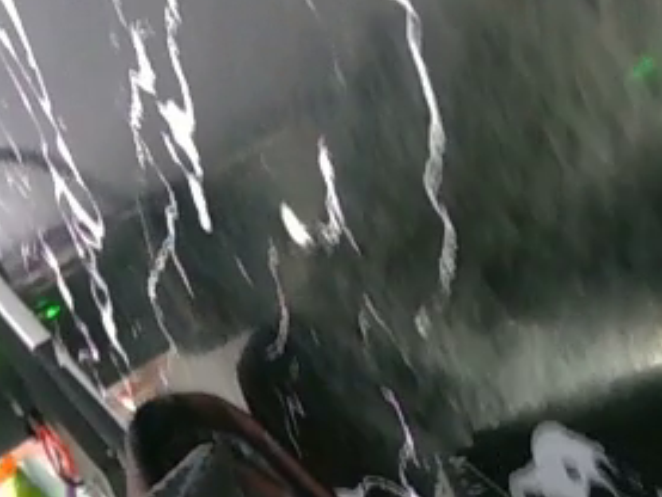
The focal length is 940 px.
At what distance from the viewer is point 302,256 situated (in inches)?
5.97

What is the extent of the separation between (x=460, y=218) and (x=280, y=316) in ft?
0.22

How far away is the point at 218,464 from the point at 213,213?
0.05 m

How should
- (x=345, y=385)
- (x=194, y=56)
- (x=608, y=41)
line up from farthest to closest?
(x=345, y=385) → (x=194, y=56) → (x=608, y=41)

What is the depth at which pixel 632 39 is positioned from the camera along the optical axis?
79mm

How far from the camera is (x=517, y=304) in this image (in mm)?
111

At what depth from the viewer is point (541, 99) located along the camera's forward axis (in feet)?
0.30

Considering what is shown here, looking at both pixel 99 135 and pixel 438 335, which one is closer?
pixel 438 335

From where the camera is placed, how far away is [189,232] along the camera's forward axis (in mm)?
188

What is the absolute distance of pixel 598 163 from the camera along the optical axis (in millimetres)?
89

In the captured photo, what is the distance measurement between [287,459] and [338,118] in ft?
0.35

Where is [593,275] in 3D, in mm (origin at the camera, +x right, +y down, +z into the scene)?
(27, 3, 98)

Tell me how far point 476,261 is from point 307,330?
58 mm

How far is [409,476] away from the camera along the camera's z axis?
163mm

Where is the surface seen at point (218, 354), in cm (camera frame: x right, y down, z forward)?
(-2.6, 2.5, 21.5)

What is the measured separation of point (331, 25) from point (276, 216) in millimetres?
45

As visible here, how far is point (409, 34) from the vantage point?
4.01 inches

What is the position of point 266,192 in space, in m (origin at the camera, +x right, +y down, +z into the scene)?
(-0.010, -0.009, 0.150)

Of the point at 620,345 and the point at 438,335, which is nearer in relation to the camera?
the point at 620,345

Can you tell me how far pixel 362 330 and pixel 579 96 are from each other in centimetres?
6.9

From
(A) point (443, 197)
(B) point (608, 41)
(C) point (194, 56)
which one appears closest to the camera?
(B) point (608, 41)

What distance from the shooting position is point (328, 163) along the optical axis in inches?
5.10
